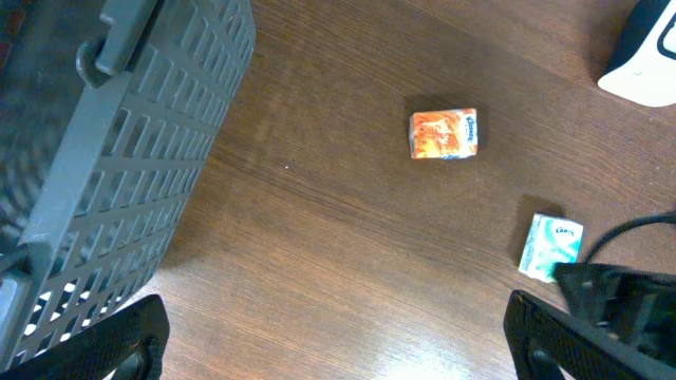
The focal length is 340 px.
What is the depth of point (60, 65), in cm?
39.7
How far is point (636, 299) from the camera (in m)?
0.236
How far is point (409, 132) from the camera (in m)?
0.421
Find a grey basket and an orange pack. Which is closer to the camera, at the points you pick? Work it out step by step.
Grey basket: pixel (111, 193), depth ≈ 21.1 cm
Orange pack: pixel (445, 136), depth ≈ 39.6 cm
Comparison: 21.1 < 39.6
Answer: grey basket
